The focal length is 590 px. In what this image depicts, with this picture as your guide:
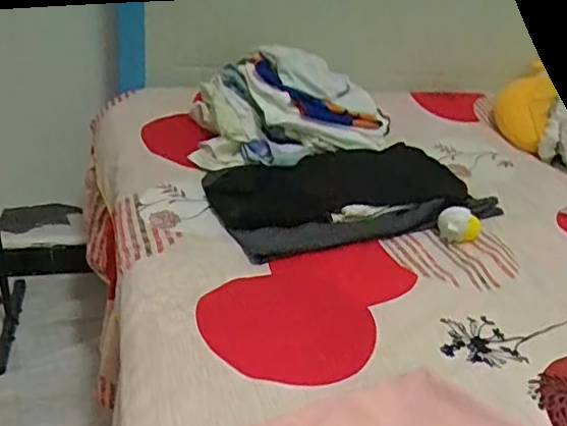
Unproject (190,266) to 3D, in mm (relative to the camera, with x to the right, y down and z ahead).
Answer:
(-129, 75, 826)

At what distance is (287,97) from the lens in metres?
1.13

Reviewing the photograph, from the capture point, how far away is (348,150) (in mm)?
1222

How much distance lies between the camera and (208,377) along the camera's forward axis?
2.068ft

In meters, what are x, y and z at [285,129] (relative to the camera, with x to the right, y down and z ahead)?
(0.004, -0.162, 1.151)

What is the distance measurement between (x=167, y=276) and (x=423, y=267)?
0.38m

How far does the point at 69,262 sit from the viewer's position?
5.953ft

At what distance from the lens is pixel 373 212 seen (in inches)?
38.88

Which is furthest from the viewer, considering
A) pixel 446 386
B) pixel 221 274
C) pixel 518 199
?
pixel 518 199

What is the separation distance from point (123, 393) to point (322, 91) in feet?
2.38

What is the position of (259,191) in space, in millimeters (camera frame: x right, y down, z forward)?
(-46, -41, 1106)

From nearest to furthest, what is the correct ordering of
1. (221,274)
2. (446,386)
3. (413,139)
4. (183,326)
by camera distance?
(446,386) < (183,326) < (221,274) < (413,139)

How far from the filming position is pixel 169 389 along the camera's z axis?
0.62 metres

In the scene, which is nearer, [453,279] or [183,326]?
[183,326]

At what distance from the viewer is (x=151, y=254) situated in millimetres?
861

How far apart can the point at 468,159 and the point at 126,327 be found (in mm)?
865

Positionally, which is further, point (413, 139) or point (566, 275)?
point (413, 139)

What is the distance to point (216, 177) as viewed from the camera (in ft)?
3.57

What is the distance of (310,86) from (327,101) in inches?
1.78

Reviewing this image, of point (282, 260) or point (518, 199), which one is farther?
point (518, 199)

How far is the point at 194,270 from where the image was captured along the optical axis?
0.82m

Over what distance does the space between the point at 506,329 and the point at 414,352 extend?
0.15 meters

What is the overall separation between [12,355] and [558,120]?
1415 mm
